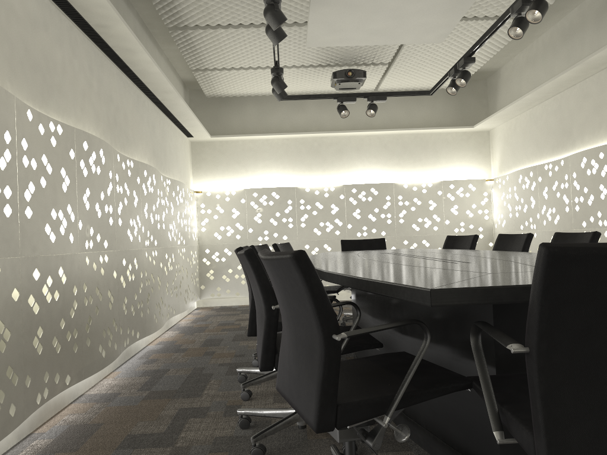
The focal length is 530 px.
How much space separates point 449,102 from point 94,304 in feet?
16.8

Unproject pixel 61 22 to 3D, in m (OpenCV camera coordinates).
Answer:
(-1.27, -1.07, 2.75)

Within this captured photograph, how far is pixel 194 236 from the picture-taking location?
599 cm

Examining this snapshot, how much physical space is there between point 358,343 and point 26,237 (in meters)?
1.41

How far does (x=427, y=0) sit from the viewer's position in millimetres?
3101

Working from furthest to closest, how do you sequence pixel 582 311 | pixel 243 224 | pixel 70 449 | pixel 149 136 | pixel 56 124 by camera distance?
pixel 243 224, pixel 149 136, pixel 56 124, pixel 70 449, pixel 582 311

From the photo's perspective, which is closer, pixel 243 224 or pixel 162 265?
pixel 162 265

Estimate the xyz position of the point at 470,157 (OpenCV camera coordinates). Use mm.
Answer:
(2076, -874, 6541)

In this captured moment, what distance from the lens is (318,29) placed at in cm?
345

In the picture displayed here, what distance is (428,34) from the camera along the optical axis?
11.9ft

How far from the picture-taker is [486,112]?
6.56 m

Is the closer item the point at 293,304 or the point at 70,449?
the point at 293,304

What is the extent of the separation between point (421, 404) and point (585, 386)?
3.20 ft

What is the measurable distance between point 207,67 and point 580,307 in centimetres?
470

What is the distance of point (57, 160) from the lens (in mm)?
2509

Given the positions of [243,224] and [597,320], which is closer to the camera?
[597,320]

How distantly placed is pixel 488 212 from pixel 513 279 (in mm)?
5363

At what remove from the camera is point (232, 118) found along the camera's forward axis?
646 centimetres

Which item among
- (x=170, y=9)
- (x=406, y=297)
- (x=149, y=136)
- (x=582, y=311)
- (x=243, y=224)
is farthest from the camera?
(x=243, y=224)

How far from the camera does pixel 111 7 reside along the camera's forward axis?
8.92 ft

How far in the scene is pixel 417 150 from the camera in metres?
6.52

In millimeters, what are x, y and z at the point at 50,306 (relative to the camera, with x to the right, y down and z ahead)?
(-1128, 353, 2346)

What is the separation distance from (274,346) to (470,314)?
703 millimetres
